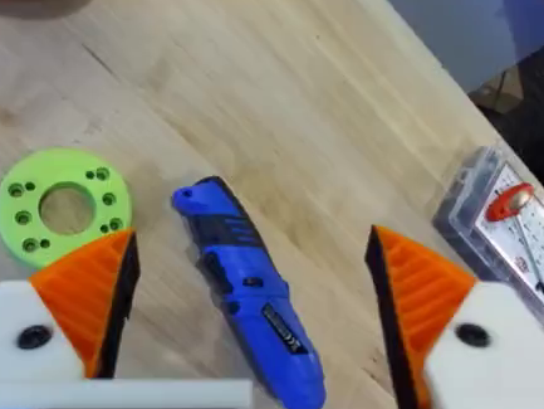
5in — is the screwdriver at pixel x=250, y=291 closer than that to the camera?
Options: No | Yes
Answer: No
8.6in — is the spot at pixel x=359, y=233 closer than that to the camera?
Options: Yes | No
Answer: No
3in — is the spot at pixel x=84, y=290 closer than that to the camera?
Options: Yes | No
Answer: No
